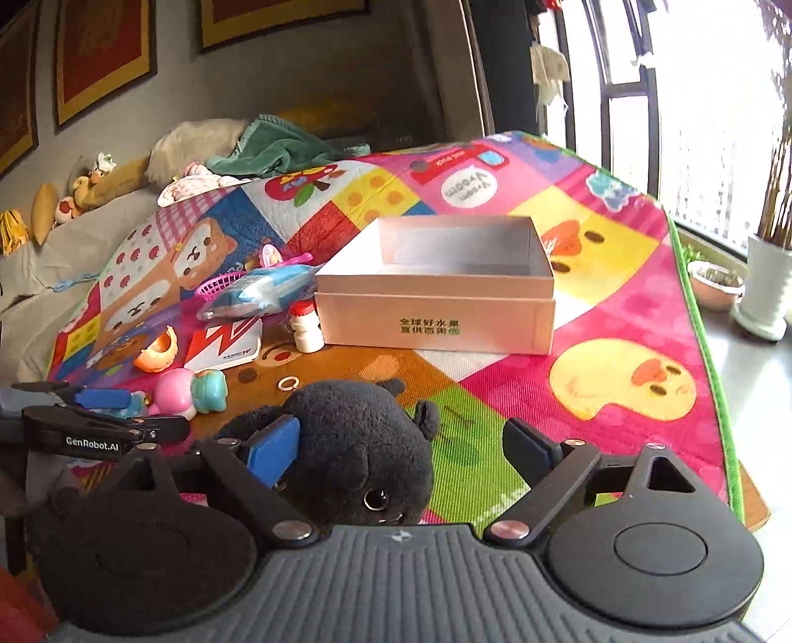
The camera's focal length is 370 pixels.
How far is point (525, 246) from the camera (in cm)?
42.7
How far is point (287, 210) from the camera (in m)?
0.546
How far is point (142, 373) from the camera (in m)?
0.319
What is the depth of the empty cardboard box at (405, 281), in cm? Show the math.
True size ≈ 19.1 cm
Opposite edges: (316, 279), (554, 286)
Apparent size = sqrt((554 - 316)^2 + (286 - 279)^2) = 238 px
Depth = focal length * true size / apparent size = 370 * 19.1 / 238 = 29.7 cm
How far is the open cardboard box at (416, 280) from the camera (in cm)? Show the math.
True size ≈ 19.0 cm
Opposite edges: (316, 276), (554, 286)
Apparent size = sqrt((554 - 316)^2 + (286 - 276)^2) = 238 px
Depth = focal length * true size / apparent size = 370 * 19.0 / 238 = 29.5 cm
